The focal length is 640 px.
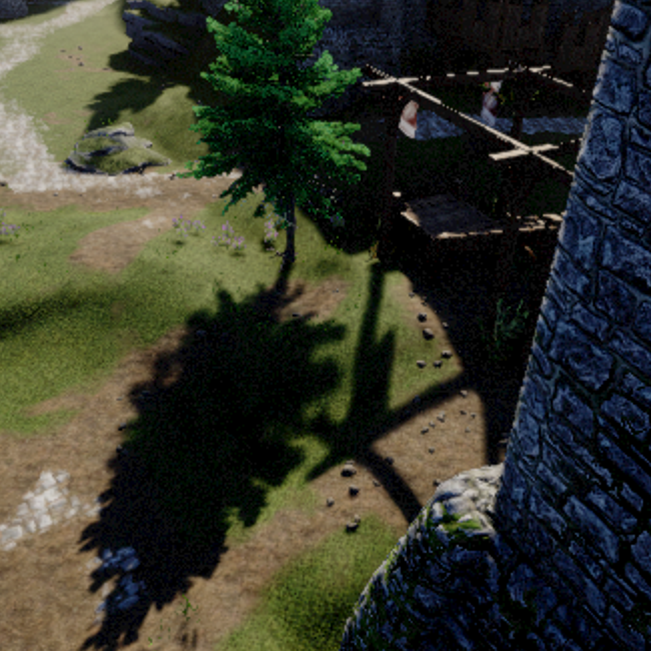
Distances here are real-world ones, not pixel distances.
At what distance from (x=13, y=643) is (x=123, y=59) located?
4205 cm

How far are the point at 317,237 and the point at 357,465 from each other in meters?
11.3

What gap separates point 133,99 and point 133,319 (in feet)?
71.9

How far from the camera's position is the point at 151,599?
46.1ft

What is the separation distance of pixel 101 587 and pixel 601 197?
13026mm

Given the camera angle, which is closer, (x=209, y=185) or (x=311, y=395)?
(x=311, y=395)

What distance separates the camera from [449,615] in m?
9.37

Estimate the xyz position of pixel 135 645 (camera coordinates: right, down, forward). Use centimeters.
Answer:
(-337, 593, 1321)

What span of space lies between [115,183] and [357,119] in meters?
11.7

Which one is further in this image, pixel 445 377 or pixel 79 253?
pixel 79 253

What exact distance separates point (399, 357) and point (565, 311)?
43.1 ft

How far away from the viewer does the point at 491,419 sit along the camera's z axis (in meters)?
17.4

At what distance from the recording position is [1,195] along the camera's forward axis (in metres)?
29.6

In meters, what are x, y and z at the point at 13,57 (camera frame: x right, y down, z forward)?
(-19.98, -17.82, 45.72)

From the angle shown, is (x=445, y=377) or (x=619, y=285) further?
(x=445, y=377)

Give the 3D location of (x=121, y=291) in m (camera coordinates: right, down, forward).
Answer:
(-6.42, -1.19, 22.55)

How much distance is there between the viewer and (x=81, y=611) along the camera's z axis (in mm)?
14040

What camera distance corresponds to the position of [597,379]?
615cm

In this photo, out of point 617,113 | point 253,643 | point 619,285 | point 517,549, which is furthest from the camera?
point 253,643

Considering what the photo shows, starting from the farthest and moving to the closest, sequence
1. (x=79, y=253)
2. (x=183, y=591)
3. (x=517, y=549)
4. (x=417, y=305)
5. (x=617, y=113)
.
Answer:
1. (x=79, y=253)
2. (x=417, y=305)
3. (x=183, y=591)
4. (x=517, y=549)
5. (x=617, y=113)

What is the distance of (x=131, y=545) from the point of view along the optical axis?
602 inches

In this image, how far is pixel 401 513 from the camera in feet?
49.8

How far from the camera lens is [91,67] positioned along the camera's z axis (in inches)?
1770
